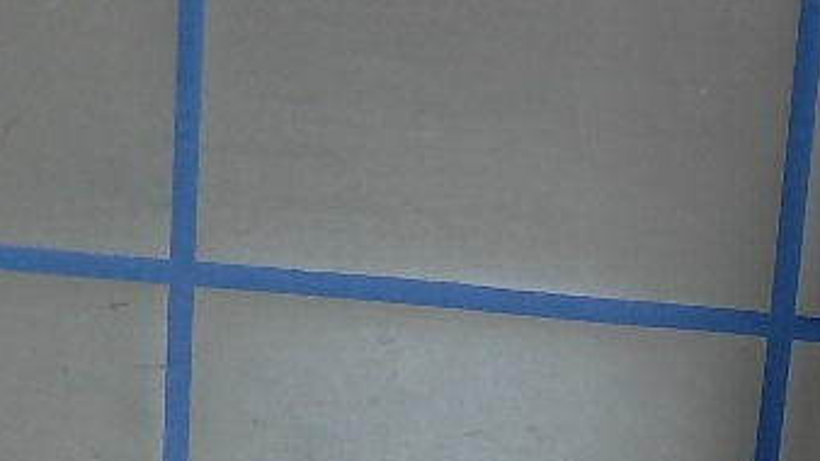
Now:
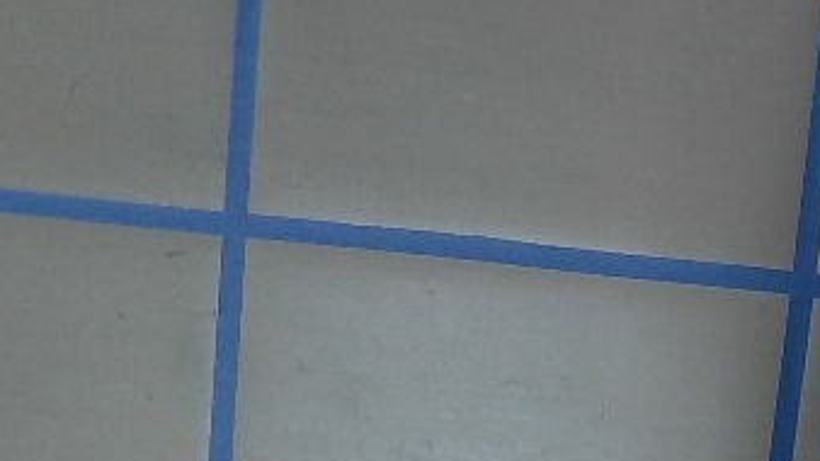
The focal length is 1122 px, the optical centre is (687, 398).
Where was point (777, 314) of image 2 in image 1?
[755, 357]
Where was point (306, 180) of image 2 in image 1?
[256, 226]
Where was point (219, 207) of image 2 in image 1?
[165, 255]
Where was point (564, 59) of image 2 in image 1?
[525, 94]
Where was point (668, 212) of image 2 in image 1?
[638, 253]
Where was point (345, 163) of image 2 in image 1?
[297, 207]
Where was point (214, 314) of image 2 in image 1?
[163, 367]
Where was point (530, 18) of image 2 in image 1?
[488, 51]
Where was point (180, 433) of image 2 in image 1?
out of view
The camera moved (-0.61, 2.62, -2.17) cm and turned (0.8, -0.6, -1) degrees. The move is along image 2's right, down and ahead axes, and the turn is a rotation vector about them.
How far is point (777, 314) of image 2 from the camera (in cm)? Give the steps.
Same point in image 1: (755, 357)
Lens distortion: small
With the camera's turn undone = (755, 357) rotated by (-0.8, 0.6, 1) degrees = (767, 374)
Shift in y = 374 - 314 = 60 px
Pixels from centre = 374 - 398 = -24 px
Depth = (focal length * move down - pixels from centre * move ahead) / shift = (1122 * 2.62 - (-24) * (-2.17)) / 60 = (2939.64 - 52.08) / 60 = 2887.56 / 60 = 48.1 cm
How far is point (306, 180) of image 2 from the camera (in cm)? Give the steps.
Same point in image 1: (256, 226)
Lens distortion: small
With the camera's turn undone = (256, 226) rotated by (-0.8, 0.6, 1) degrees = (273, 235)
Shift in y = 235 - 180 = 55 px
Pixels from centre = 235 - 398 = -163 px
Depth = (focal length * move down - pixels from centre * move ahead) / shift = (1122 * 2.62 - (-163) * (-2.17)) / 55 = (2939.64 - 353.71) / 55 = 2585.93 / 55 = 47.0 cm
